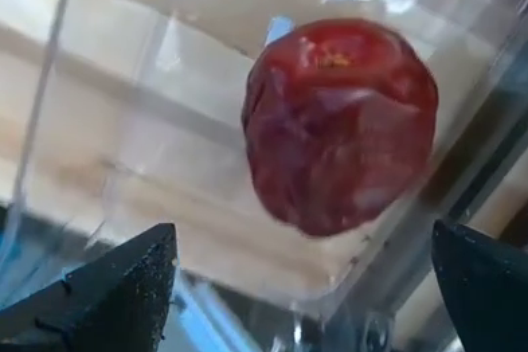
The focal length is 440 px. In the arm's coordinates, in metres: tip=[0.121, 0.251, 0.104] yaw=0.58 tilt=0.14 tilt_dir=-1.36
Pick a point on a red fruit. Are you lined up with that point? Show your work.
Red fruit: pixel (340, 105)
Going straight down, the gripper lands at: (301, 156)
Offset right in the image ≈ 0.013 m
Offset up in the image ≈ 0.019 m
Image right, in the arm's axes = (cos(yaw), sin(yaw)) = (cos(0.58), sin(0.58)) = (0.836, 0.548)
Image up, in the arm's axes = (-sin(yaw), cos(yaw)) = (-0.548, 0.836)
Move = offset right · image right + offset up · image up = 0.013 · (0.836, 0.548) + 0.019 · (-0.548, 0.836) = (0.000, 0.023) m
New position = tip + move = (0.121, 0.251) + (0.000, 0.023) = (0.121, 0.274) m
Length of the move = √(0.000² + 0.023²) = 0.023 m
Lined up (within 0.02 m)? 0.023 ≥ 0.02, so no
